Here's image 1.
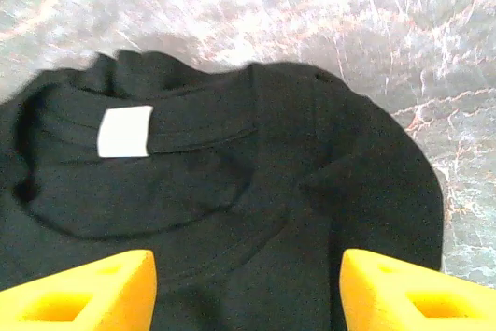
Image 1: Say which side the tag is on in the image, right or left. left
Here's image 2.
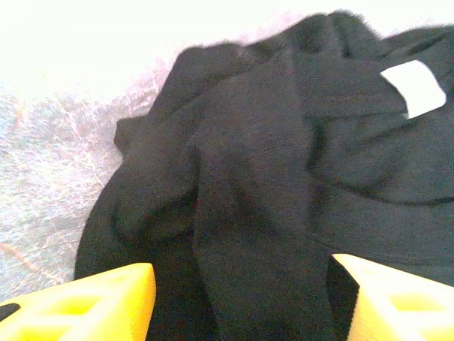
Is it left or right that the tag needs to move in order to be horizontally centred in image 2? left
